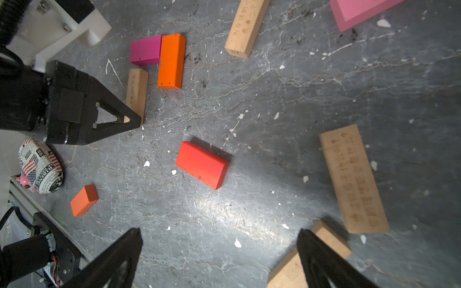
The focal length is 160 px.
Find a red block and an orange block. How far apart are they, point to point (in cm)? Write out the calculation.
Red block: at (200, 163), depth ≈ 18.2 cm
Orange block: at (173, 42), depth ≈ 20.0 cm
Offset in the image plane ≈ 14.3 cm
Depth offset = 20.0 - 18.2 = 1.8 cm
Straight-line distance = √(offset in the image plane² + depth offset²) = √(14.3² + 1.8²) = 14.4 cm
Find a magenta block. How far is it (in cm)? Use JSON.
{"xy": [144, 51], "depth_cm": 22.1}
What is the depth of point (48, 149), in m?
0.36
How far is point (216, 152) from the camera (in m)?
0.19
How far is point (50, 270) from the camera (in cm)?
32.5
